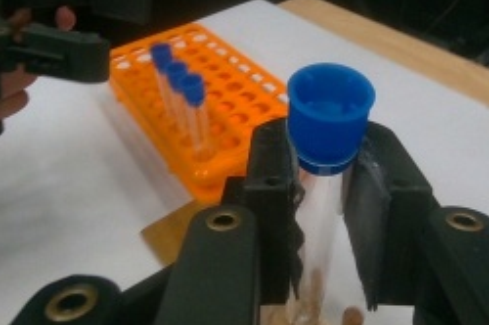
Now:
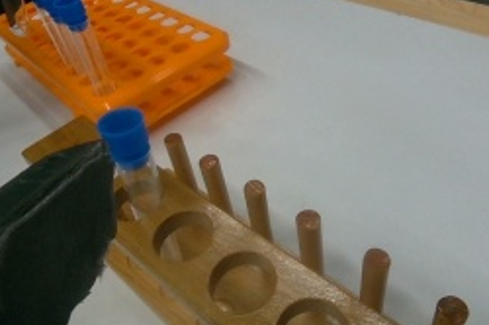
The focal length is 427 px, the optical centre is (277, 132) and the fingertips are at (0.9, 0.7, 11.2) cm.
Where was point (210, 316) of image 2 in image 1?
out of view
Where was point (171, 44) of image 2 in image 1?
[268, 112]
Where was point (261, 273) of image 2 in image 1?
out of view
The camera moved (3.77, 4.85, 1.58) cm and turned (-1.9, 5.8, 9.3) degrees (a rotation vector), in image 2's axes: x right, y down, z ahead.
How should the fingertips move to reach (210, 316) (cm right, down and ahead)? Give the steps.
In image 1: out of view, so can't triangulate
Estimated depth ≈ 13.4 cm
Right of the camera = (x - centre x) · depth / focal length = (210 - 277) · 13.4 / 427 = -2.1 cm
Down from the camera = (y - centre y) · depth / focal length = (316 - 132) · 13.4 / 427 = 5.8 cm
Offset = (right, down, depth) - fingertips = (-2.1, 5.8, 13.4) - (0.9, 0.7, 11.2) = (-3.0, 5.1, 2.2) cm
Between the fingers? no
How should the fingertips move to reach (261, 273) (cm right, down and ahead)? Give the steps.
In image 1: out of view, so can't triangulate
Estimated depth ≈ 15.9 cm
Right of the camera = (x - centre x) · depth / focal length = (261 - 277) · 15.9 / 427 = -0.6 cm
Down from the camera = (y - centre y) · depth / focal length = (273 - 132) · 15.9 / 427 = 5.3 cm
Offset = (right, down, depth) - fingertips = (-0.6, 5.3, 15.9) - (0.9, 0.7, 11.2) = (-1.5, 4.6, 4.7) cm
Between the fingers? no
